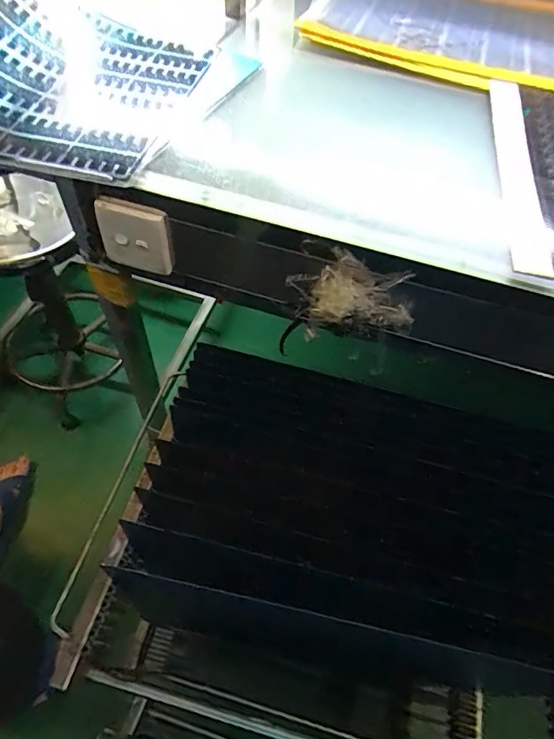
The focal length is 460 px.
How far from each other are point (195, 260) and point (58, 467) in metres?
0.975

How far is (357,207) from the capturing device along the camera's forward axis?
1.059 metres

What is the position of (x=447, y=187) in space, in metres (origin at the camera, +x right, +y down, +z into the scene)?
(0.310, -0.331, 0.840)

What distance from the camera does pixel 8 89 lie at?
61.2 cm

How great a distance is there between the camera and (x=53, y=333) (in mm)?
1271

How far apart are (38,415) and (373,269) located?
1.149 metres

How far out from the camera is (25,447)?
1.307 metres

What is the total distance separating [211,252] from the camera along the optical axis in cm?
58.2

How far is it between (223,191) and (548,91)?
0.568 metres

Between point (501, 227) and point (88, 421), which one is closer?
point (501, 227)

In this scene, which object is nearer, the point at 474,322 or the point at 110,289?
the point at 474,322

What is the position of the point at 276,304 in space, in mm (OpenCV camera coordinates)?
(-1, -86, 615)

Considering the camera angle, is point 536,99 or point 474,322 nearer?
point 474,322

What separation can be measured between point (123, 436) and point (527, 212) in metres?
1.129

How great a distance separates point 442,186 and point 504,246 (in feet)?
0.556

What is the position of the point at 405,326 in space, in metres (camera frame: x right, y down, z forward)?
(0.157, -0.053, 0.565)

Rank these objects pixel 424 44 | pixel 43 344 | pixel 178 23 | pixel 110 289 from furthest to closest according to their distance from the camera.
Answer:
1. pixel 43 344
2. pixel 178 23
3. pixel 424 44
4. pixel 110 289

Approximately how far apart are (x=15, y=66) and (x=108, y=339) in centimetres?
80.9

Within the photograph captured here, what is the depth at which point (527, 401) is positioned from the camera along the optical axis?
1.954 ft

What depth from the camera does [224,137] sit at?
3.816 feet

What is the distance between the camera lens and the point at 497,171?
2.440 ft

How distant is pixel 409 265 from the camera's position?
19.69 inches

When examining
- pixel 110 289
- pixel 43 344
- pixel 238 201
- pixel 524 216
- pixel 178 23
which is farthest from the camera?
pixel 43 344
